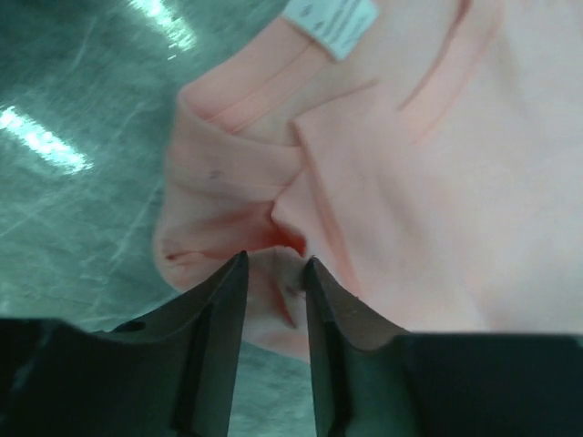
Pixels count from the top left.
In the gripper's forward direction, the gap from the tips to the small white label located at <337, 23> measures 7.4 cm.
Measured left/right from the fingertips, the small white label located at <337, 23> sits 2.4 cm right.
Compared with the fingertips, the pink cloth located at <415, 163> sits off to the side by 7.4 cm right.
